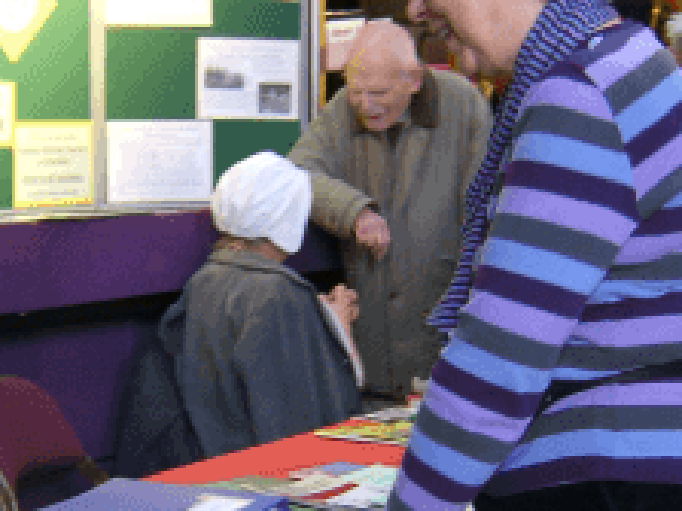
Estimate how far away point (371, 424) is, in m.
2.807
